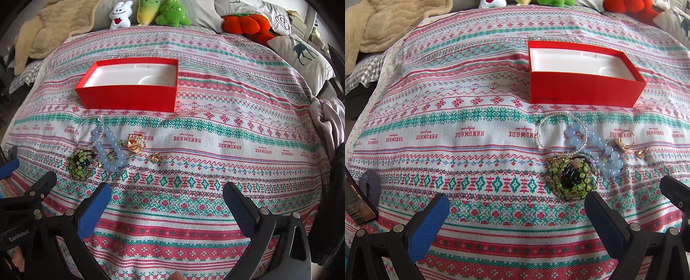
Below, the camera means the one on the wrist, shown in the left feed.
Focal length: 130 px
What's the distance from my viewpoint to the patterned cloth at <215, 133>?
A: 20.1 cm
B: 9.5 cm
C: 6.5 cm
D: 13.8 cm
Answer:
A: 20.1 cm
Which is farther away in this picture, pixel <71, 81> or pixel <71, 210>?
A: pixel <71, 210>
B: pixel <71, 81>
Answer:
B: pixel <71, 81>
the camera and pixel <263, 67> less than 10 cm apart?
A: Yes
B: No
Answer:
B: No
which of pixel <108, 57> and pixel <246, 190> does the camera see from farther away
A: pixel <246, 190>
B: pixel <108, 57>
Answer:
B: pixel <108, 57>
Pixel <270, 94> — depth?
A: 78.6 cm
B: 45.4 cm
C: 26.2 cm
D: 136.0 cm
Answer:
C: 26.2 cm
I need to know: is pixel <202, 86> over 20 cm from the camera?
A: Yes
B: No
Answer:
A: Yes
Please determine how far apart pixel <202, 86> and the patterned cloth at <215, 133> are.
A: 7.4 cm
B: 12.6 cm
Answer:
B: 12.6 cm
